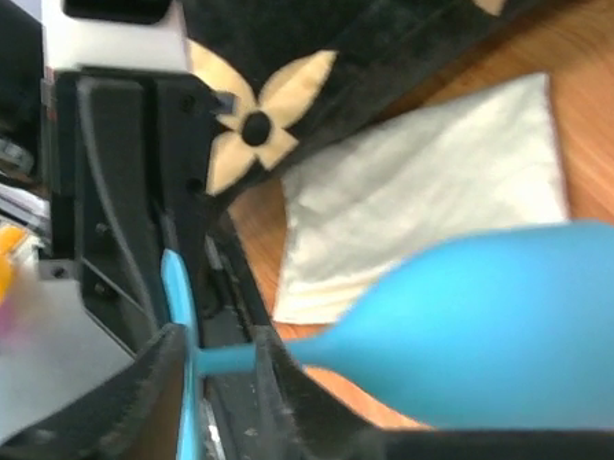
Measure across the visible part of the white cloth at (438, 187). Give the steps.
Actual size: about 24.2 cm
Endpoints: (284, 254), (555, 137)
Size in pixels = sqrt((555 - 284)^2 + (254 - 137)^2) = 295 px
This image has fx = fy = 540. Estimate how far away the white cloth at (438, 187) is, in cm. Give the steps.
Distance from the camera = focal length * actual size / size in pixels = 540 * 24.2 / 295 = 44.3 cm
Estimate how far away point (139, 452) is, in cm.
9.4
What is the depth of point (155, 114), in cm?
20.4
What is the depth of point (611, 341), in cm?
16.8
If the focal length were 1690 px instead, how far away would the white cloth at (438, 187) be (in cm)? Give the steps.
Distance from the camera = focal length * actual size / size in pixels = 1690 * 24.2 / 295 = 138.6 cm
